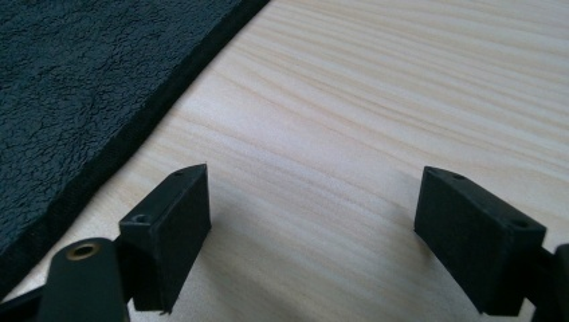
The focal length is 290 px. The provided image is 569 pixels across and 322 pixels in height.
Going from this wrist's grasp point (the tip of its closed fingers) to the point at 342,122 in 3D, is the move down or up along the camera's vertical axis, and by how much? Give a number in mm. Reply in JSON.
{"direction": "up", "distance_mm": 23}

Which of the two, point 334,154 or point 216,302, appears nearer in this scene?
point 216,302

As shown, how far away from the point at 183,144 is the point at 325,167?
0.195ft

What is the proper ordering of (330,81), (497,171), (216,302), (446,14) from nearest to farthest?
(216,302), (497,171), (330,81), (446,14)

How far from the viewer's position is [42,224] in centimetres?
10.3

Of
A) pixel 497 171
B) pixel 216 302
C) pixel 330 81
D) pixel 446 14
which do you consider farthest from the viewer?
pixel 446 14

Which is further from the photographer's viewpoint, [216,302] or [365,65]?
[365,65]

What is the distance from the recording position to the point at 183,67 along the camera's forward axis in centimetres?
14.1

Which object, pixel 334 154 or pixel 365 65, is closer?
pixel 334 154

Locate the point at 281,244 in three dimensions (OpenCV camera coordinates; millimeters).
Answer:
(-1, 29, 101)

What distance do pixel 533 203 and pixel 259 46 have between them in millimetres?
137

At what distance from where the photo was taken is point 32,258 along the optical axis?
0.317 feet

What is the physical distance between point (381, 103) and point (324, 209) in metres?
0.06

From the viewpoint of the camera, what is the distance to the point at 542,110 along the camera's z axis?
130 millimetres

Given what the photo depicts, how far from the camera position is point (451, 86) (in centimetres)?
13.7

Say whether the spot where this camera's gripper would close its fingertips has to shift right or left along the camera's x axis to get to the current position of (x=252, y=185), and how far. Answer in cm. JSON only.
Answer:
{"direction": "left", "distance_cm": 2.1}

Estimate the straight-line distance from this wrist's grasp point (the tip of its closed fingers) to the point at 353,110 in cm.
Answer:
4.0

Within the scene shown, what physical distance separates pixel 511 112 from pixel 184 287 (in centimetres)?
15.3

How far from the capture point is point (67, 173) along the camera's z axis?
0.11m

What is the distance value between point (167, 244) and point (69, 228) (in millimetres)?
66

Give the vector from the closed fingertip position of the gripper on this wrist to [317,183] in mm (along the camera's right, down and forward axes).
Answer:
(4, 2, 0)

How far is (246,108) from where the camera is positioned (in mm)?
131

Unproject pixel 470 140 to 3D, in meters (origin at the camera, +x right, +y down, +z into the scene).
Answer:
(0.078, -0.009, 0.122)

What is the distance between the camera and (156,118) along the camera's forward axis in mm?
128

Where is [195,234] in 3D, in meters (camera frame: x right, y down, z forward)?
(-0.024, 0.020, 0.079)

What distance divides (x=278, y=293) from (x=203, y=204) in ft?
0.12

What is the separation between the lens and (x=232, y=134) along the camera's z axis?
0.406ft
